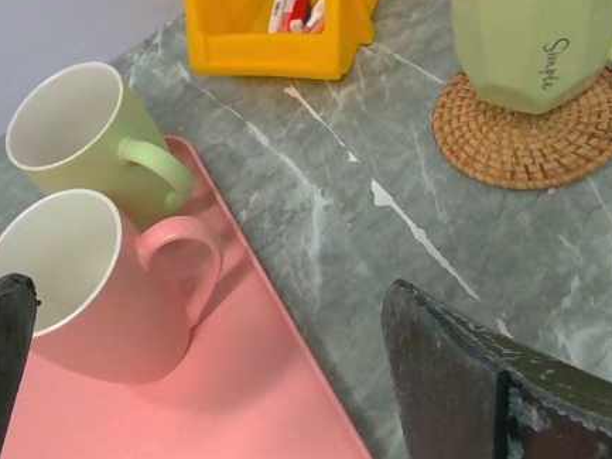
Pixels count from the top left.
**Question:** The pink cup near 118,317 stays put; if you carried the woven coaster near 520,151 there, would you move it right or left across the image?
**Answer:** Left.

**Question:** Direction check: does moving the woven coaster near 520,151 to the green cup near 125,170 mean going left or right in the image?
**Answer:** Left.

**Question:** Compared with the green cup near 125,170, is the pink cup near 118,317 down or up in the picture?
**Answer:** Down.

